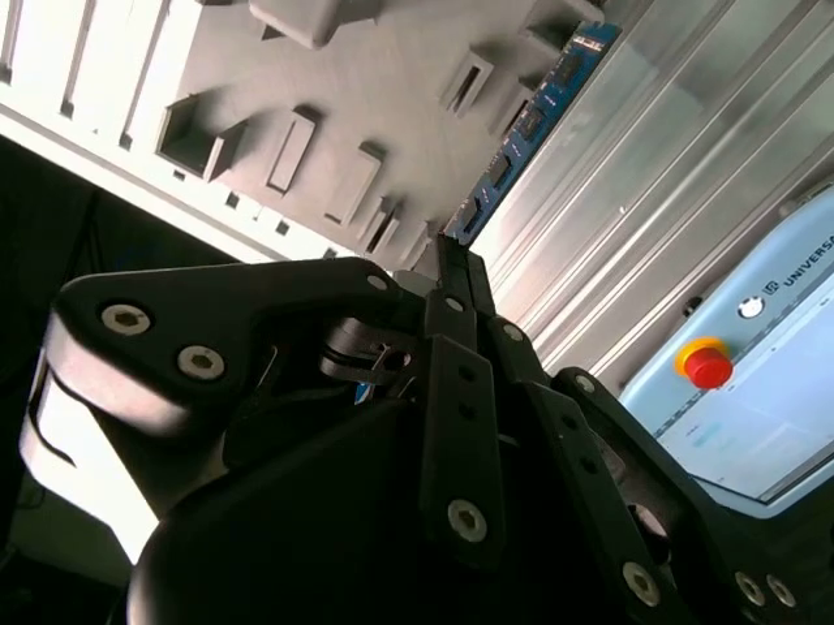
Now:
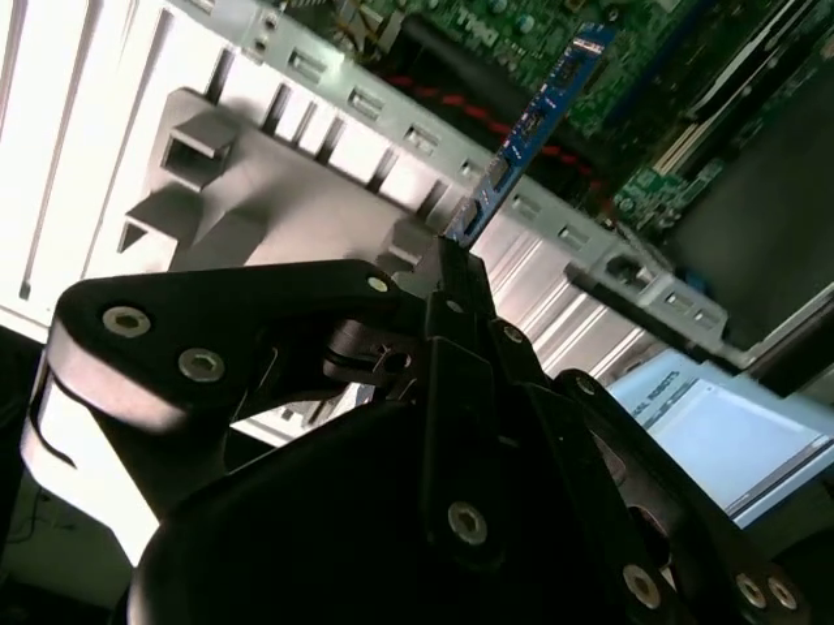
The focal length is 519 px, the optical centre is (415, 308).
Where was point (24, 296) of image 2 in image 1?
[66, 112]
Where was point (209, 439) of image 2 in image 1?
on the gripper
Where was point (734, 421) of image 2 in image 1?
out of view
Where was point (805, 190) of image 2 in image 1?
out of view
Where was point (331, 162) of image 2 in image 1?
out of view
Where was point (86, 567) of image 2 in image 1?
[96, 543]
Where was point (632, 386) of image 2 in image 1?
[831, 204]
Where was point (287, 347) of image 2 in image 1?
on the gripper
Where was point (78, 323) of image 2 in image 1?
on the gripper
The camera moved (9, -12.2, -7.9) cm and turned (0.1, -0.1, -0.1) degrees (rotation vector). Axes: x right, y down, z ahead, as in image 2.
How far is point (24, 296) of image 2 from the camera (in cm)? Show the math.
In image 1: (66, 112)
Lens distortion: small
Corrected for the turn = (66, 112) rotated by (-0.1, 0.1, 0.1) degrees = (68, 113)
Shift in y = 113 - 296 = -183 px
Pixels from centre = 113 - 308 = -195 px
Depth = (focal length * move down - pixels from centre * move ahead) / shift = (519 * (-12.2) - (-195) * (-7.9)) / (-183) = (-6331.8 - 1540.5) / (-183) = -7872.3 / (-183) = 43.0 cm
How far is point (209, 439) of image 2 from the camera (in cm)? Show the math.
In image 1: it moves with the camera, so can't triangulate
Estimated depth ≈ 7.4 cm
